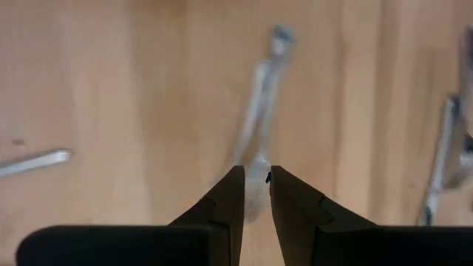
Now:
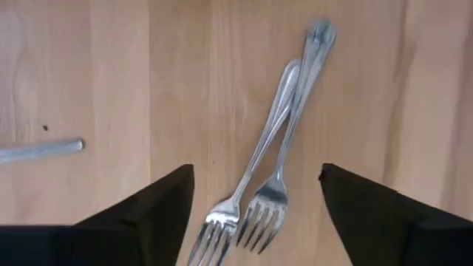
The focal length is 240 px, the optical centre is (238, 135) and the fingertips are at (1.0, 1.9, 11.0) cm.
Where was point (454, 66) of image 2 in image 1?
[373, 63]
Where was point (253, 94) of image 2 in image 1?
[232, 92]
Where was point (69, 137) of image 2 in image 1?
[50, 148]
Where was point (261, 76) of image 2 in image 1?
[238, 75]
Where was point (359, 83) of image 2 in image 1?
[313, 75]
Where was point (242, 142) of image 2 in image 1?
[227, 132]
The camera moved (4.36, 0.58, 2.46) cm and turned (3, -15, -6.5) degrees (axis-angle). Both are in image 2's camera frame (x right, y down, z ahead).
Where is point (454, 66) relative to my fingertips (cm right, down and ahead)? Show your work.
Same point in image 1: (373, 63)
Lens distortion: small
Without the rotation = (373, 63) rotated by (-3, 15, 6.5) degrees = (479, 85)
Shift in x = 479 - 454 = 25 px
Pixels from centre = 479 - 238 = 241 px
Depth = (focal length × move right - pixels from centre × move ahead) / shift = (240 × 4.36 - 241 × 2.46) / 25 = (1046.4 - 592.86) / 25 = 453.54 / 25 = 18.1 cm
Right of the camera ≈ 16.5 cm
Down from the camera ≈ -5.2 cm
Offset = (right, down, depth) - fingertips = (16.5, -5.2, 18.1) - (1.0, 1.9, 11.0) = (15.5, -7.1, 7.1) cm
Between the fingers? no
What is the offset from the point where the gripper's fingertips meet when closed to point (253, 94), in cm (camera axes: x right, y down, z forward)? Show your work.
Same point in image 1: (232, 92)
Lens distortion: small
Without the rotation = (232, 92) rotated by (-3, 15, 6.5) degrees = (300, 107)
Shift in x = 300 - 253 = 47 px
Pixels from centre = 300 - 238 = 62 px
Depth = (focal length × move right - pixels from centre × move ahead) / shift = (240 × 4.36 - 62 × 2.46) / 47 = (1046.4 - 152.52) / 47 = 893.88 / 47 = 19.0 cm
Right of the camera = (x - centre x) × depth / focal length = (253 - 238) × 19.0 / 240 = 1.2 cm
Down from the camera = (y - centre y) × depth / focal length = (94 - 135) × 19.0 / 240 = -3.2 cm
Offset = (right, down, depth) - fingertips = (1.2, -3.2, 19.0) - (1.0, 1.9, 11.0) = (0.2, -5.1, 8.0) cm
Between the fingers? no
